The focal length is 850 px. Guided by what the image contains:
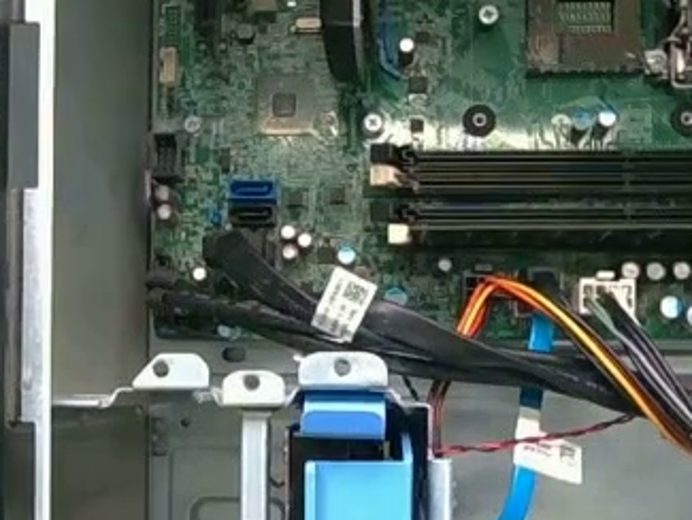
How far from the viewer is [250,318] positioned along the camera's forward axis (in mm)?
254

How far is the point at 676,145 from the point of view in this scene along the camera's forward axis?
0.31 m

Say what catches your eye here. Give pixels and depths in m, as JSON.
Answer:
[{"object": "motherboard", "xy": [518, 41], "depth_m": 0.321}]

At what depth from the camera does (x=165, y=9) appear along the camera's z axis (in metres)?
0.33

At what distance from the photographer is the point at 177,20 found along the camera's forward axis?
326 millimetres

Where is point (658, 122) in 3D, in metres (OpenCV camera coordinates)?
(0.113, -0.049, 0.314)

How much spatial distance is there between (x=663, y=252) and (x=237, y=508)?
7.12 inches

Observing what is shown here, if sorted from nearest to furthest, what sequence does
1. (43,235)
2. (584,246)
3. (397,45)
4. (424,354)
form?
(43,235)
(424,354)
(584,246)
(397,45)

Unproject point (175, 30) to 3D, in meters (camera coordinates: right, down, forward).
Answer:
(-0.063, -0.084, 0.325)

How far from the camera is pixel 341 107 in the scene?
12.56 inches

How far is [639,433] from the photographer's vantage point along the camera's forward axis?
1.033 feet

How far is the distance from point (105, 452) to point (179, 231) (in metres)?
0.09

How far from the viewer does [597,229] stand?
284 mm

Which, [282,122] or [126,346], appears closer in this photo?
[126,346]

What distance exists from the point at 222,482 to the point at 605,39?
21.6cm

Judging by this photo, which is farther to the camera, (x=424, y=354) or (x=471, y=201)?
(x=471, y=201)

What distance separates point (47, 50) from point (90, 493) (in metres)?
0.14

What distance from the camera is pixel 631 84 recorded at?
12.45 inches
